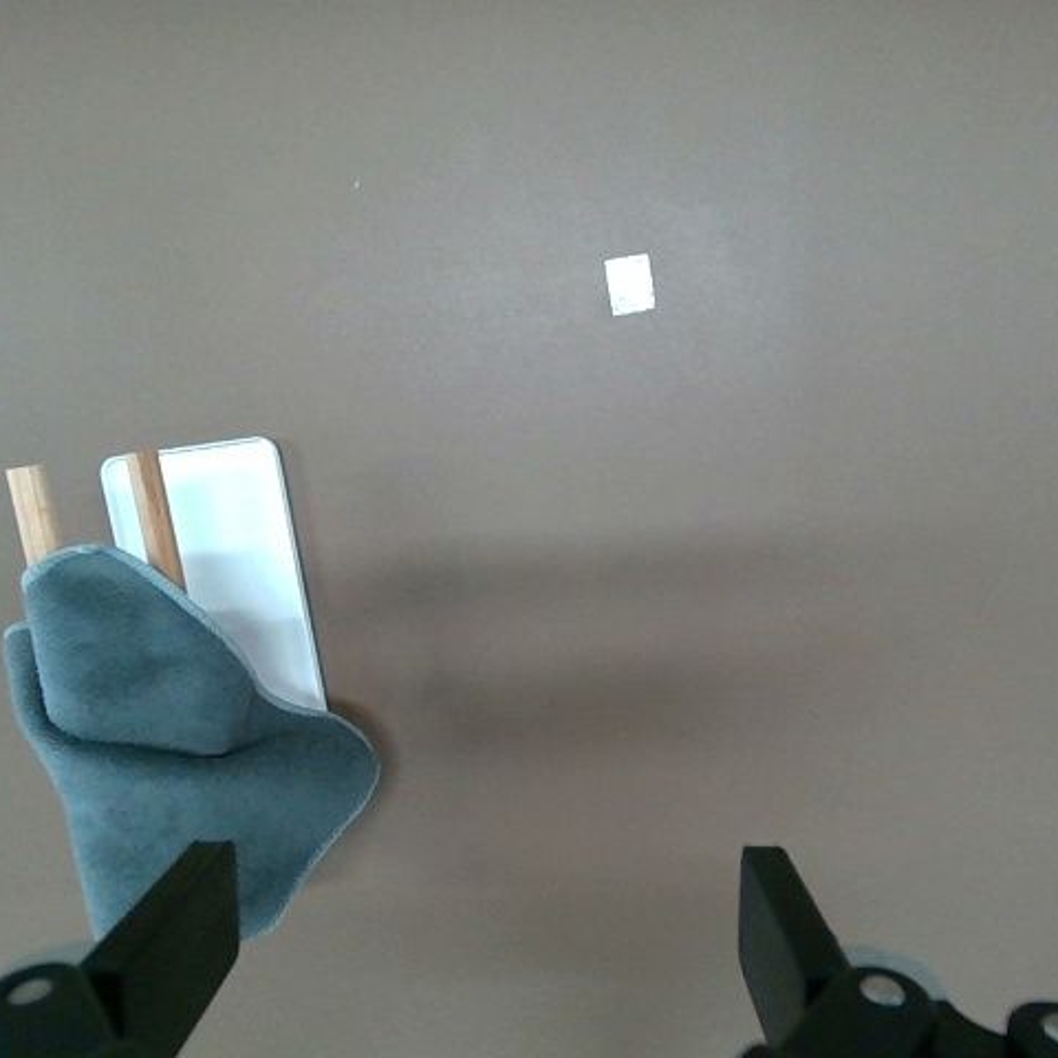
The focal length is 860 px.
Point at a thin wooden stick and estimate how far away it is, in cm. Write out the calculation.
Position in the image: (146, 472)
Opposite edges: (141, 453), (168, 576)
Apparent span = sqrt((168 - 141)^2 + (576 - 453)^2) = 126 px
Real span ≈ 5.9 cm
Distance from the camera = focal length * real span / apparent span = 860 * 5.9 / 126 = 40.3 cm
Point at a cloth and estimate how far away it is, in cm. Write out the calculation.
Position in the image: (159, 739)
Opposite edges: (4, 655), (296, 887)
Apparent span = sqrt((296 - 4)^2 + (887 - 655)^2) = 373 px
Real span ≈ 18.7 cm
Distance from the camera = focal length * real span / apparent span = 860 * 18.7 / 373 = 43.1 cm
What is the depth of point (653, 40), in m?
0.46
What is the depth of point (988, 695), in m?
0.51
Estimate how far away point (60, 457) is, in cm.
50.9
